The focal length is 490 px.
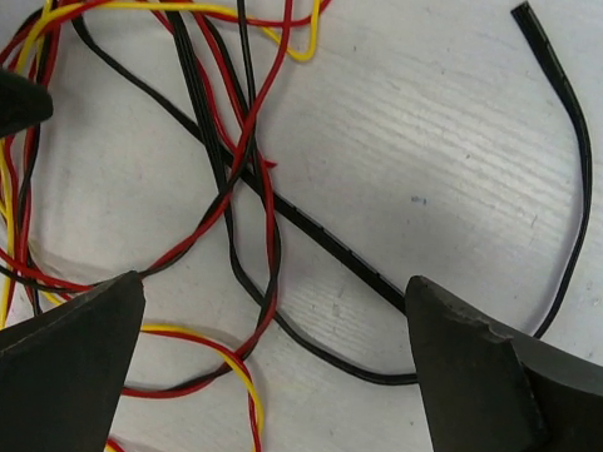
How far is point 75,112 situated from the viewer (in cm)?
24.8

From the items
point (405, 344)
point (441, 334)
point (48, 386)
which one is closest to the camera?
point (48, 386)

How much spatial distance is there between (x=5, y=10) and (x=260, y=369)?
0.744ft

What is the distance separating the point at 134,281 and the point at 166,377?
0.12 m

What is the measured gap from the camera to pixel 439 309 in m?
0.12

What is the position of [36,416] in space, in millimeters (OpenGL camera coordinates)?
(-48, -34, -87)

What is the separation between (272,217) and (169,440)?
0.13 m

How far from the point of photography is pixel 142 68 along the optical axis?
238 millimetres

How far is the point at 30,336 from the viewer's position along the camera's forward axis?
0.300 ft

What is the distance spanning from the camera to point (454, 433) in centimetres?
10.8

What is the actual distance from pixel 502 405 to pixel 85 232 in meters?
0.23

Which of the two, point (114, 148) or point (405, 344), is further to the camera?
point (114, 148)

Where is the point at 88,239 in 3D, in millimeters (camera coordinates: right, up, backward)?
(-111, -7, -254)

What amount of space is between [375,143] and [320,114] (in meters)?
0.03

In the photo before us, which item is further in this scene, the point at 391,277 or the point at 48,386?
the point at 391,277

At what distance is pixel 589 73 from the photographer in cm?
19.7

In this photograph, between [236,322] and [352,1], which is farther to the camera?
[236,322]

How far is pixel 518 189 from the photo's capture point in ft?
0.68

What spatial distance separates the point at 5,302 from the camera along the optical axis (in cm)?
26.2

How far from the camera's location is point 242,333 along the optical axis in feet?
0.79

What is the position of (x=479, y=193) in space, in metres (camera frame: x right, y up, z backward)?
(0.076, 0.014, -0.210)

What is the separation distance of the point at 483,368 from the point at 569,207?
0.451 feet

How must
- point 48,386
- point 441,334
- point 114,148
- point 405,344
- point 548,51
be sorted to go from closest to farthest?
point 48,386 < point 441,334 < point 548,51 < point 405,344 < point 114,148
